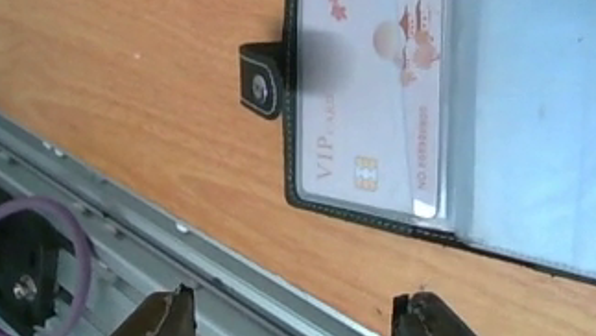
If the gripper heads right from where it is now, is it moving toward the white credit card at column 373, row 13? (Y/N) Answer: Y
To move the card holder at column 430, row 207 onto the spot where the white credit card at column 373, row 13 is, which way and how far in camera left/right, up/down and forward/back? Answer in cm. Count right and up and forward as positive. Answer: (-1.7, 6.2, 0.9)
